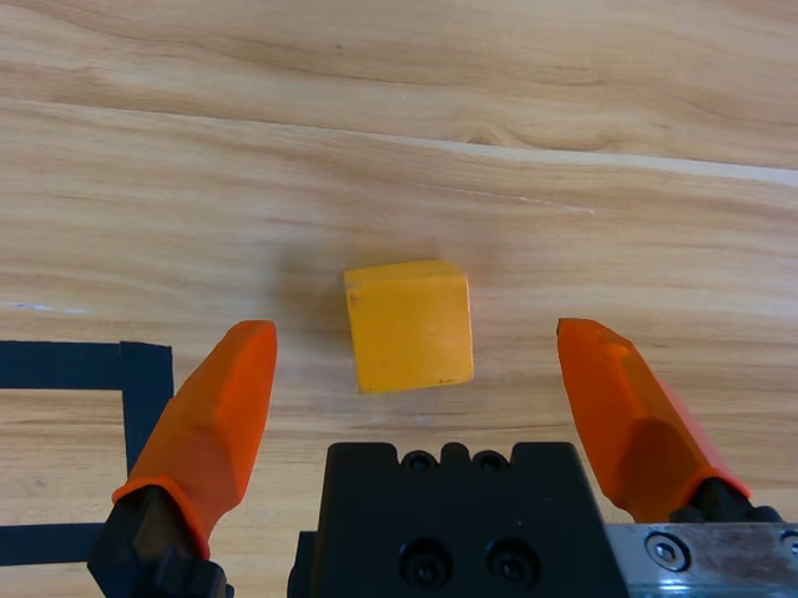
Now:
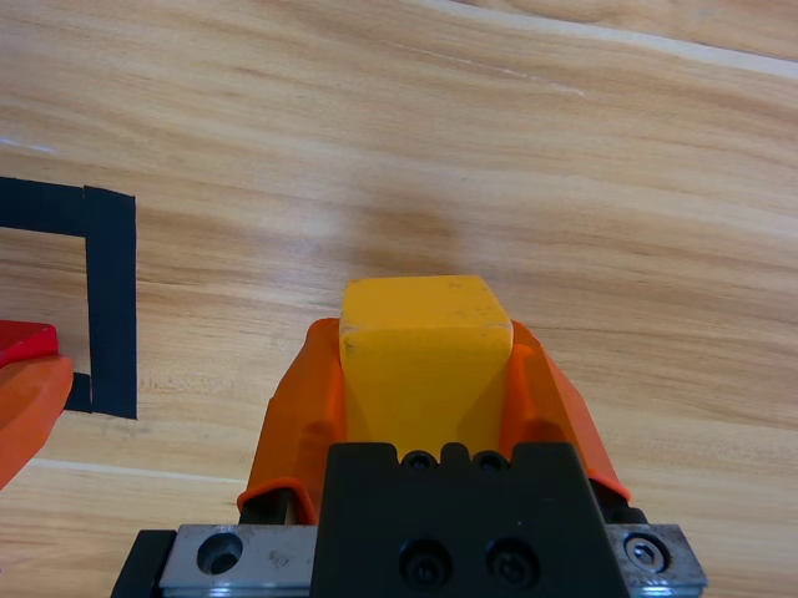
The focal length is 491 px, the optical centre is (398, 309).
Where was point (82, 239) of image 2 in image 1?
[119, 392]
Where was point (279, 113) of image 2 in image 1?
[312, 256]
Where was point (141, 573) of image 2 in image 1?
on the gripper
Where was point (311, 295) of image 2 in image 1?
[350, 421]
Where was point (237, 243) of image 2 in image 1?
[275, 380]
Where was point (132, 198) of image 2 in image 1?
[169, 348]
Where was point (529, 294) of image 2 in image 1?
[558, 395]
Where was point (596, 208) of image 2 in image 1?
[614, 311]
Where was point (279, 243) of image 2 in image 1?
[317, 375]
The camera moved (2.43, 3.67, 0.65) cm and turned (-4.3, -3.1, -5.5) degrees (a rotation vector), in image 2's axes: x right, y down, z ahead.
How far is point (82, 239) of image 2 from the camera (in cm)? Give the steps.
In image 1: (119, 392)
Lens distortion: small
With the camera's turn undone = (119, 392) rotated by (4.3, 3.1, 5.5) degrees = (150, 328)
Parallax in y = 328 - 239 = 89 px
Pixels from centre = 328 - 309 = 19 px
Depth = (focal length * move down - pixels from centre * move ahead) / parallax = (491 * 3.67 - 19 * 0.65) / 89 = (1801.97 - 12.35) / 89 = 1789.62 / 89 = 20.1 cm
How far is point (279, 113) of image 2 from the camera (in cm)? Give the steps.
In image 1: (312, 256)
Lens distortion: small
With the camera's turn undone = (312, 256) rotated by (4.3, 3.1, 5.5) degrees = (346, 212)
Parallax in y = 212 - 113 = 99 px
Pixels from centre = 212 - 309 = -97 px
Depth = (focal length * move down - pixels from centre * move ahead) / parallax = (491 * 3.67 - (-97) * 0.65) / 99 = (1801.97 - (-63.05)) / 99 = 1865.02 / 99 = 18.8 cm
